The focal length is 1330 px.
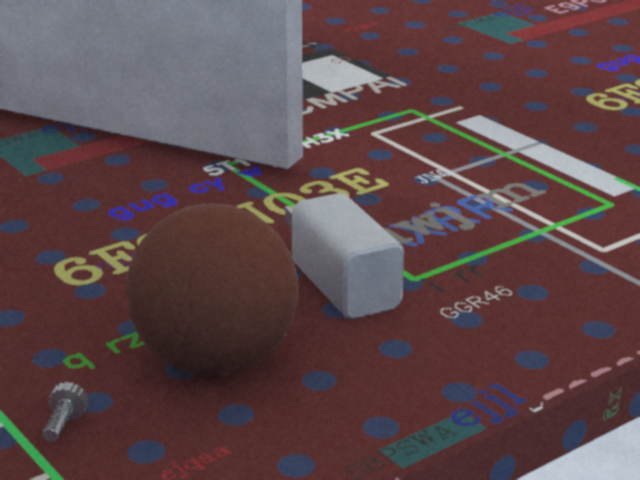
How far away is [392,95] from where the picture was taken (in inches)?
26.46

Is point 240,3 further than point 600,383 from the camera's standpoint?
Yes

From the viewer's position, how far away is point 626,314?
1.580 ft

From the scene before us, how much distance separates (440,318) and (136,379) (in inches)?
4.39

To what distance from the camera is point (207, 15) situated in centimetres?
56.5

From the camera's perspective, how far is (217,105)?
58.2 centimetres

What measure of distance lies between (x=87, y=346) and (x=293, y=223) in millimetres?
92

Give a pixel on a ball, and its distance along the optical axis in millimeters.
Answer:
(212, 289), 412 millimeters

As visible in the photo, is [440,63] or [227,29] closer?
[227,29]

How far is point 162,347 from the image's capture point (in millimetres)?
424

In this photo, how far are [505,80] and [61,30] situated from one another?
0.230 metres

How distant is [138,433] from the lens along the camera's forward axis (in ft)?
1.370

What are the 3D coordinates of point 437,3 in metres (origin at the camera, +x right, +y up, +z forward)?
(0.071, 0.143, 0.806)

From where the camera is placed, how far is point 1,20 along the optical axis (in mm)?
617

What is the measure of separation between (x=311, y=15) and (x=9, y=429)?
42.3 centimetres

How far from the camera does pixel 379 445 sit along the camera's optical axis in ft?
1.352

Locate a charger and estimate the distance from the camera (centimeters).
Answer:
(346, 255), 46.6 centimeters

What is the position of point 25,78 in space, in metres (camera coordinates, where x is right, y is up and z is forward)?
(-0.138, 0.076, 0.626)

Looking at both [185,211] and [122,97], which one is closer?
[185,211]
